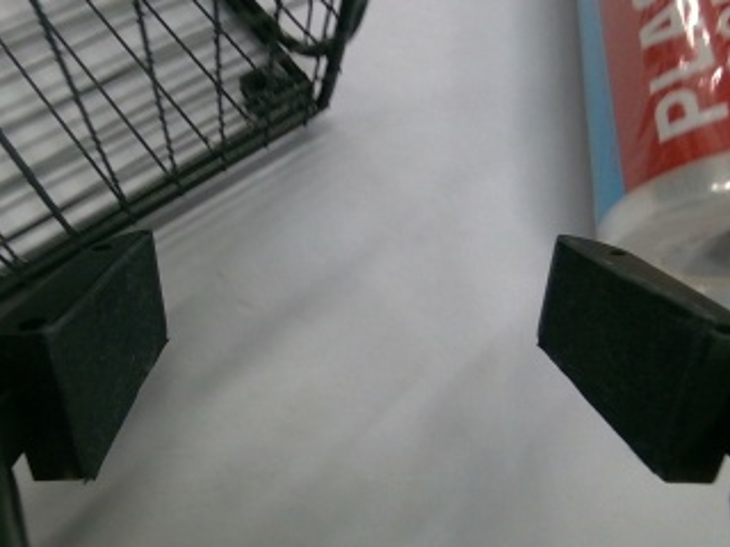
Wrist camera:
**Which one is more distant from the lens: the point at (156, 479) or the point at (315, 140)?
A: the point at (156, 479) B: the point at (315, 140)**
B: the point at (315, 140)

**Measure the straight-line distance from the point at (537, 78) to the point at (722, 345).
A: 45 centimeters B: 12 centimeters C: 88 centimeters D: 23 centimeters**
B: 12 centimeters

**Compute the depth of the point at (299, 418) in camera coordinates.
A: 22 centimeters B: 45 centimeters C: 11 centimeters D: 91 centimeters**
C: 11 centimeters

